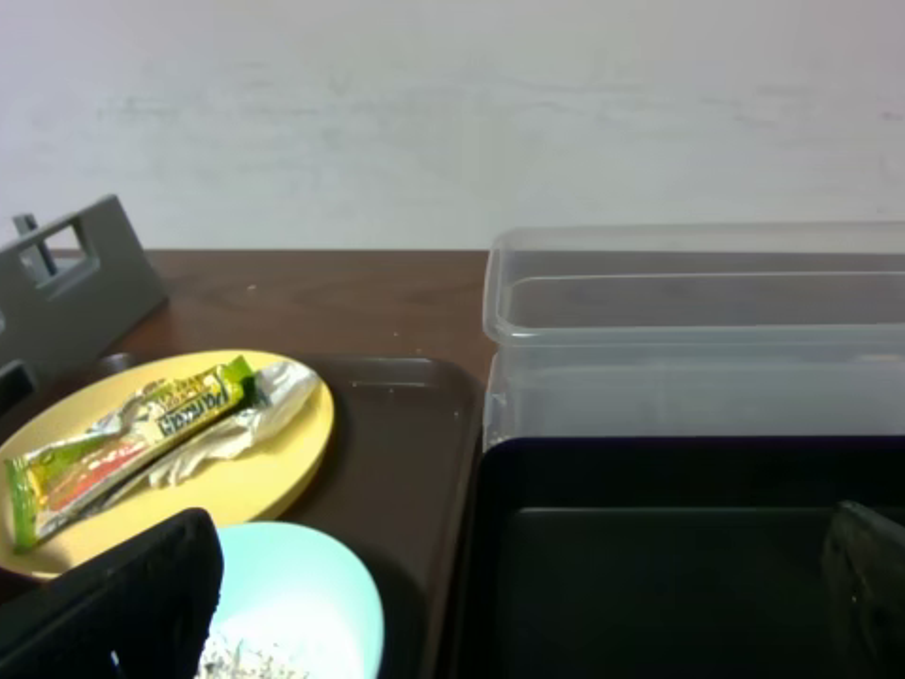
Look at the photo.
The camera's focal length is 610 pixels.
**Question:** If someone wants to set a spoon beside the yellow-green snack wrapper on the same side as the gripper, which side, right or left, in the camera's view should they use?
**Answer:** right

**Question:** In the camera's view, would moving the gripper a little to the left bring it sideways nearer to the yellow-green snack wrapper?
**Answer:** yes

**Question:** Say someone nudges the black tray at x=641, y=576 straight toward the middle of the picture. Would it slide left or right?
**Answer:** left

